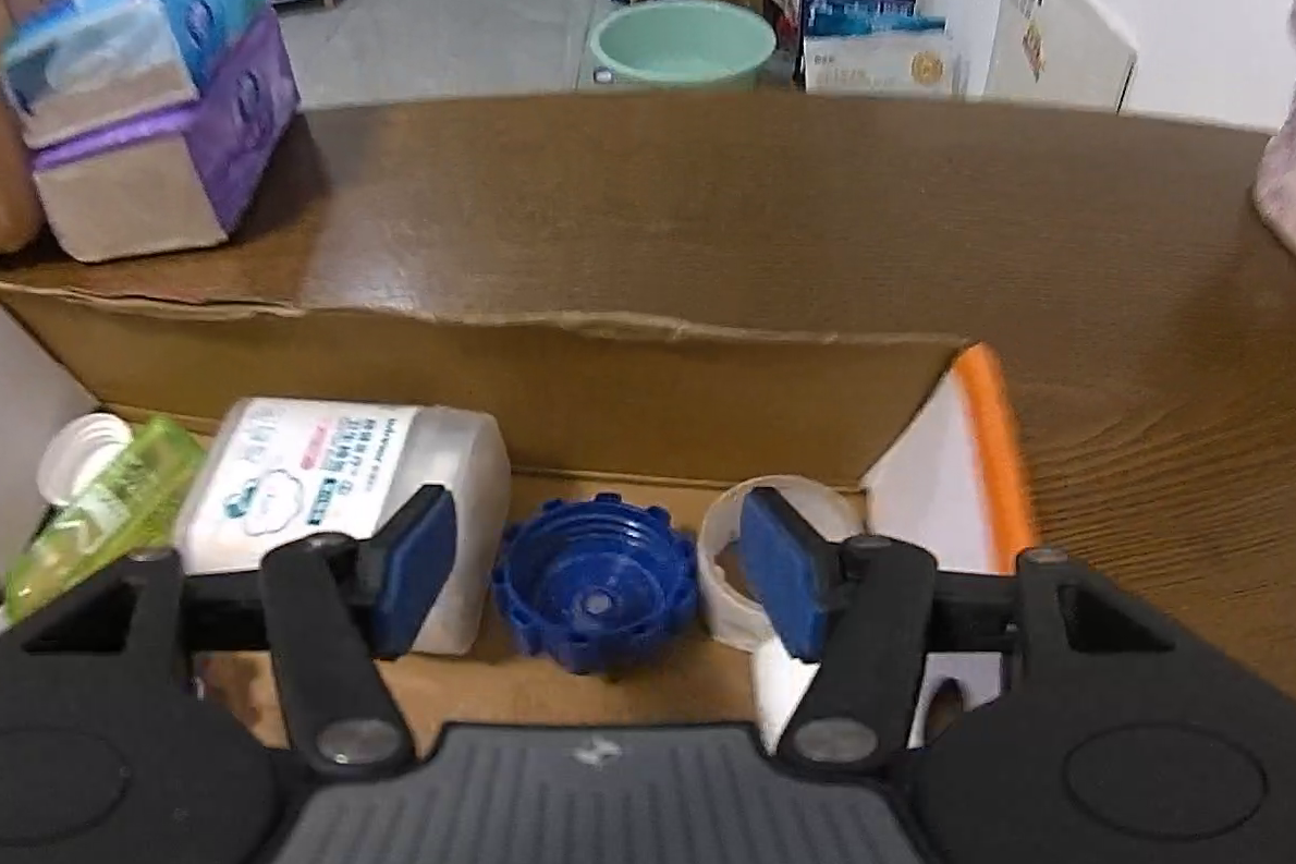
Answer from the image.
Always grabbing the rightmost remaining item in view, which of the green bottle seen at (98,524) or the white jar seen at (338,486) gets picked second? the green bottle
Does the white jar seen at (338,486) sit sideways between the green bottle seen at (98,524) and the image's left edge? no
